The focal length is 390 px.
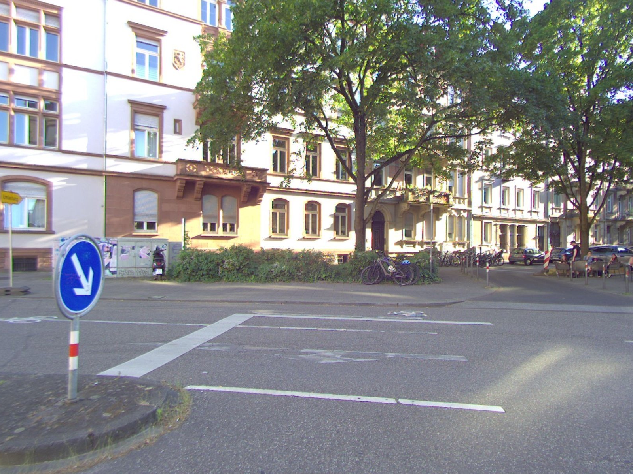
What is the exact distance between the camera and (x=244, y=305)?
9656 mm

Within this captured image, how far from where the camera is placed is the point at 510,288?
1319cm

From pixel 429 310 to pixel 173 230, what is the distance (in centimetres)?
1621

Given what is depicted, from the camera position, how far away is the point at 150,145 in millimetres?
21476

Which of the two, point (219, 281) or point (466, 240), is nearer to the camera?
point (219, 281)

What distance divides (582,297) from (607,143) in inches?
408

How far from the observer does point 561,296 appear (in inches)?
453

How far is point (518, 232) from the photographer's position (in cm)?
3903

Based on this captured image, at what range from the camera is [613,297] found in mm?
11617

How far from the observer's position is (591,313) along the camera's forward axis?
360 inches

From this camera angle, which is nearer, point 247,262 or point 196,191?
point 247,262

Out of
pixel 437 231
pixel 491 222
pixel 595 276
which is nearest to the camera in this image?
pixel 595 276

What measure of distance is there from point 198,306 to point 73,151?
1449 centimetres

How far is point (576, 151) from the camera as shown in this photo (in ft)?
75.3

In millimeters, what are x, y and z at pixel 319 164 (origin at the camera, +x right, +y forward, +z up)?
(219, 26435, 4687)

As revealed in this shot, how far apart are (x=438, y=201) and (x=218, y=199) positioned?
1721 cm

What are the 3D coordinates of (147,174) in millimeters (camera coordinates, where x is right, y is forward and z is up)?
(-8928, 20559, 3190)

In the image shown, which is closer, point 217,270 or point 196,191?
point 217,270

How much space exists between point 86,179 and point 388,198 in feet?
64.0

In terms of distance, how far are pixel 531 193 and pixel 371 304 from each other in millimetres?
36706

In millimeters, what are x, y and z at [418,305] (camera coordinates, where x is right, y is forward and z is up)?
(2641, 10079, -1719)

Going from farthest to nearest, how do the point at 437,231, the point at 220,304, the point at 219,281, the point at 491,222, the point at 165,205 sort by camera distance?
the point at 491,222, the point at 437,231, the point at 165,205, the point at 219,281, the point at 220,304

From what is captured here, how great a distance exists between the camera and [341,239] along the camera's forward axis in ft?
89.7
